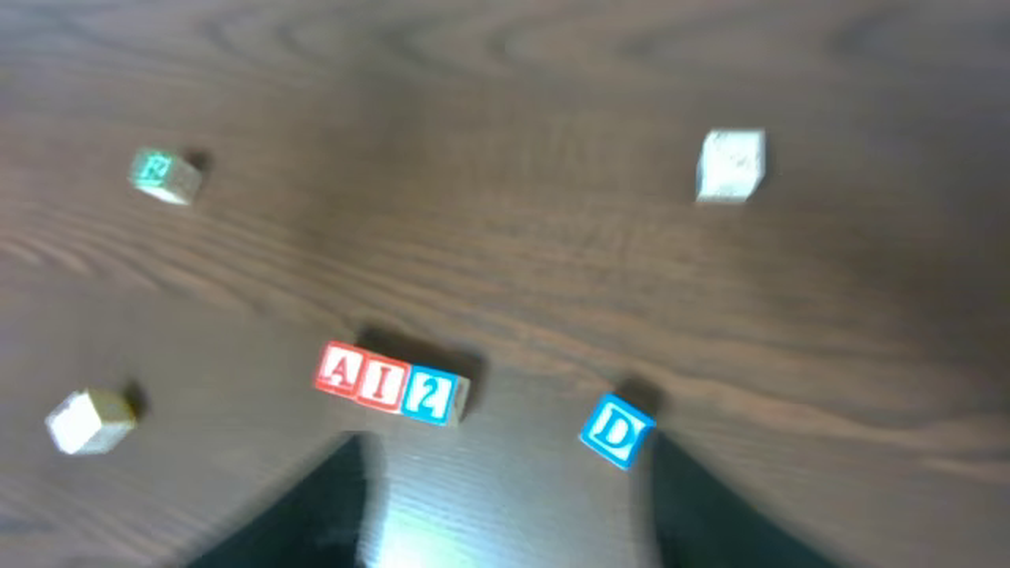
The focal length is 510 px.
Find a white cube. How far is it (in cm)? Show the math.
Pixel: (731, 164)
Edges: (731, 130), (731, 201)
Apparent size = 201 - 130 = 71 px
Physical size ≈ 4.3 cm
Distance = focal length × physical size / apparent size = 510 × 4.3 / 71 = 30.9 cm
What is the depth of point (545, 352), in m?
0.324
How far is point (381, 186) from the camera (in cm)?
38.6
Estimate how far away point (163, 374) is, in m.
0.385
